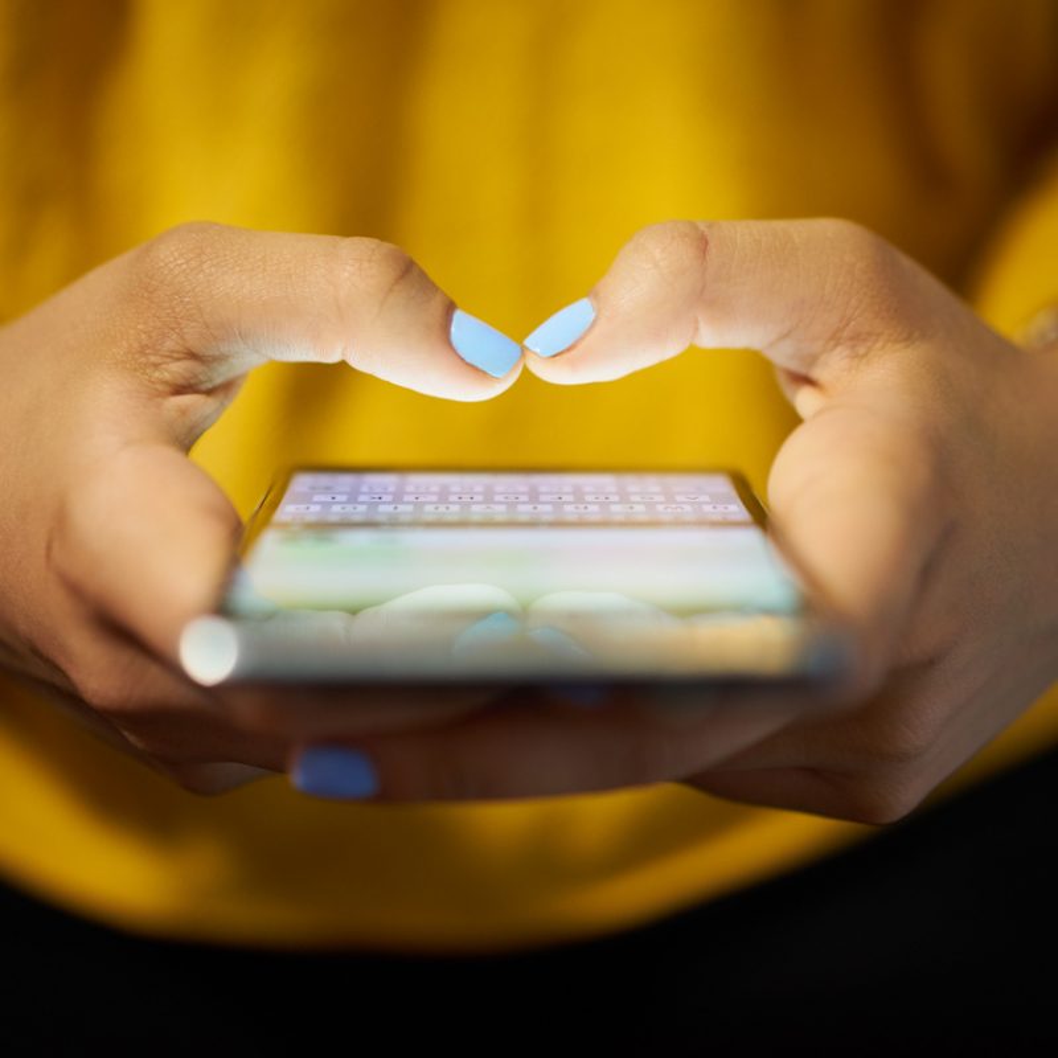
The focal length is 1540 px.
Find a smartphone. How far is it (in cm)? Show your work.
Pixel: (513, 583)
Edge pixels: (233, 578), (820, 594)
Size in pixels = √((820 - 233)² + (594 - 578)²) = 587 px
Physical size ≈ 7.3 cm
Depth = focal length × physical size / size in pixels = 1540 × 7.3 / 587 = 19.2 cm
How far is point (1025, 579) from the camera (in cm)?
22.8
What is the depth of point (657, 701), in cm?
17.2
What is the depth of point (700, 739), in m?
0.18
